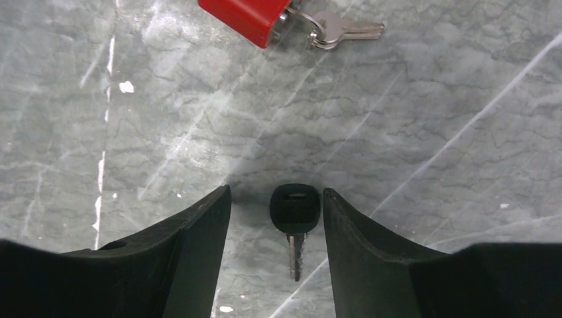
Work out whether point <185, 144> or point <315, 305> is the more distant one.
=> point <315, 305>
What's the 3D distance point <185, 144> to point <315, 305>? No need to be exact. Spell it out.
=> thirteen centimetres
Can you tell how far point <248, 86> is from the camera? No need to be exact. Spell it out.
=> fourteen centimetres
